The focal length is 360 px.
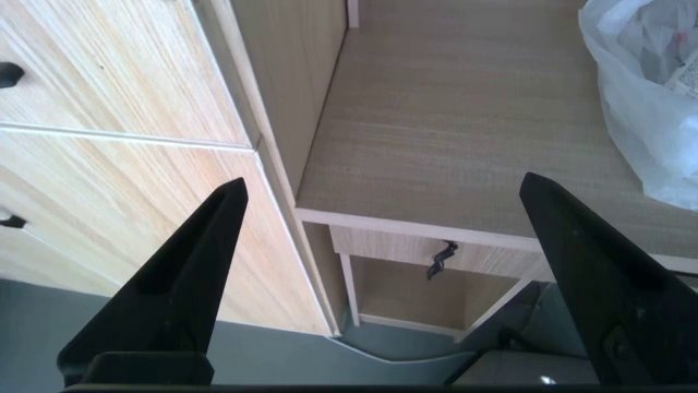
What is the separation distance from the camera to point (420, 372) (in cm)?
92.7

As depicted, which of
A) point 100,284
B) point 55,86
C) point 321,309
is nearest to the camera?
point 55,86

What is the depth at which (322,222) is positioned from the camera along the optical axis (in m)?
0.396

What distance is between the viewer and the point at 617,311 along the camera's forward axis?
0.085 meters

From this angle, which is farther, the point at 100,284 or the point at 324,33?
the point at 100,284

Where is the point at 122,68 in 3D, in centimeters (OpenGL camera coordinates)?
(-14.7, 9.0, -23.1)

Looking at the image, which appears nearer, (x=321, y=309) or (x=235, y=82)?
(x=235, y=82)

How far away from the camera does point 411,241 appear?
17.05 inches

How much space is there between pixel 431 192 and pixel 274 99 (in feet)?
0.632

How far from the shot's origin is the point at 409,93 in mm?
465

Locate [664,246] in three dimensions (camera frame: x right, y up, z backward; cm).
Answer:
(30.7, -3.8, -34.6)

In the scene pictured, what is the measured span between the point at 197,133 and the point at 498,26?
0.482 m

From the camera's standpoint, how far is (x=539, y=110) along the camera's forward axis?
443 millimetres

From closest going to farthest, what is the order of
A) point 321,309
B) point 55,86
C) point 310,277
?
point 55,86 < point 310,277 < point 321,309

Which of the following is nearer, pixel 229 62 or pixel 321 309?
pixel 229 62

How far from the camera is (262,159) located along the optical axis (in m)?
0.298

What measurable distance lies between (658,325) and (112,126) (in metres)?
0.341

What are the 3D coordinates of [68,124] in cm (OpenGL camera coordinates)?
(-23.2, 6.8, -29.2)

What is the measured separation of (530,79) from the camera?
0.473 m

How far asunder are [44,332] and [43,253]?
0.630m

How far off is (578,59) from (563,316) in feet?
2.483

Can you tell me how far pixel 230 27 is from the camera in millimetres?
210

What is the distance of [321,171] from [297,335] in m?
0.712
